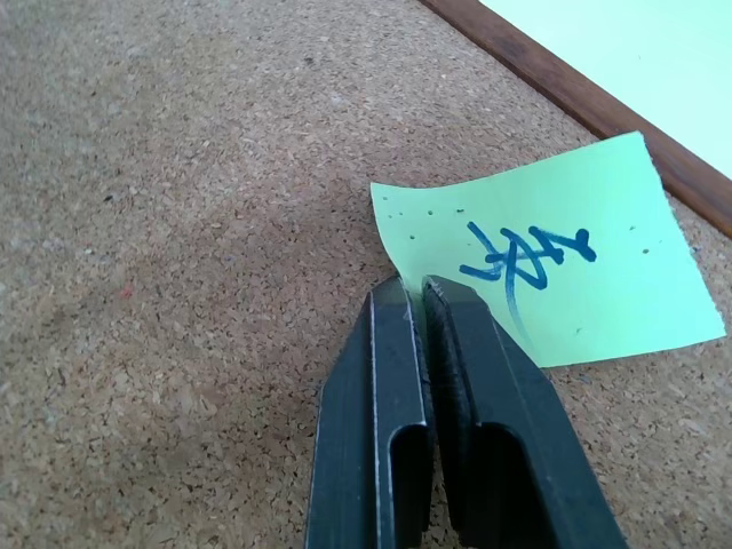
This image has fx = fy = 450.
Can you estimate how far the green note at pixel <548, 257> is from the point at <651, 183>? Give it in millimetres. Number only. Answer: 34
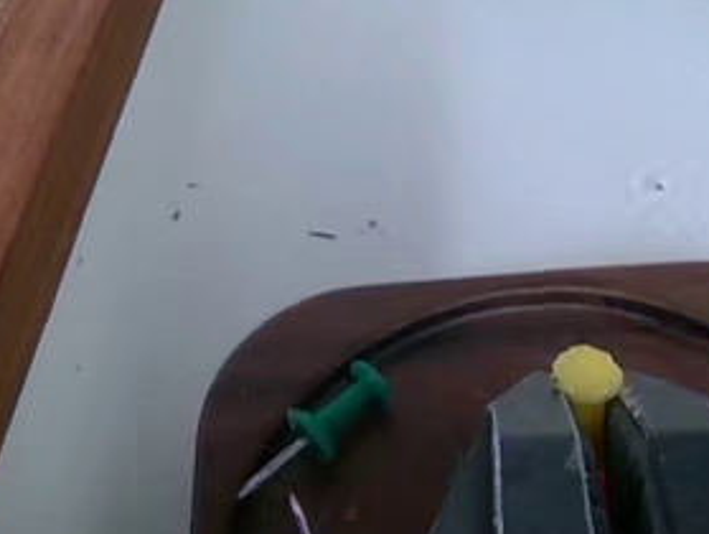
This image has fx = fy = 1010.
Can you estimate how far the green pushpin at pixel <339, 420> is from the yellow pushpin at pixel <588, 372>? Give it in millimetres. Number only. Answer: 44
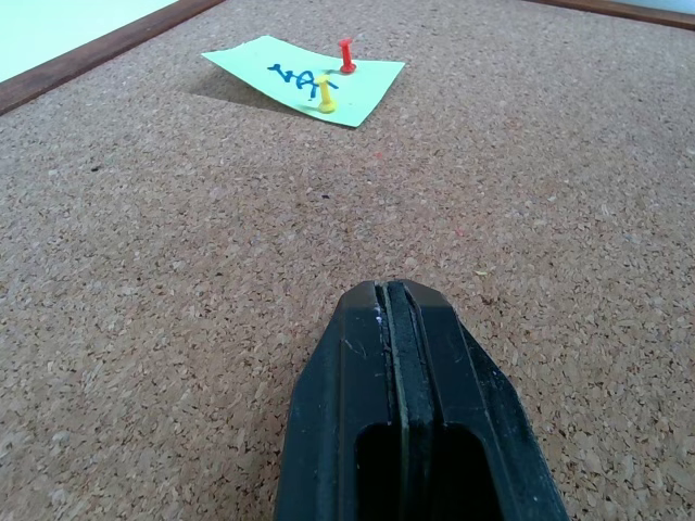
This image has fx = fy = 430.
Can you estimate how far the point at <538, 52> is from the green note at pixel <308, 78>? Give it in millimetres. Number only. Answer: 121
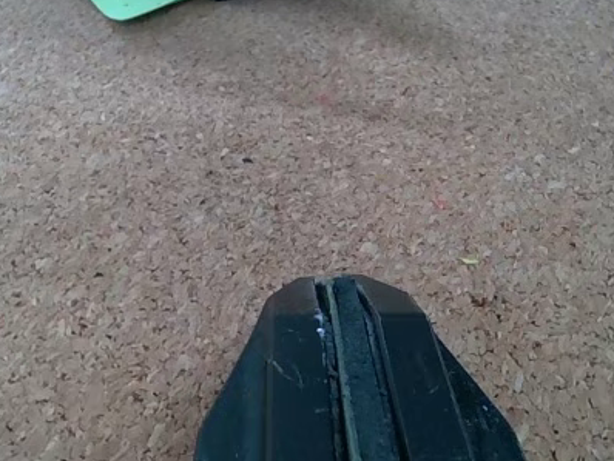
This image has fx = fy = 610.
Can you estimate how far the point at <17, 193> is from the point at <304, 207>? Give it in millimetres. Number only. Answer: 63
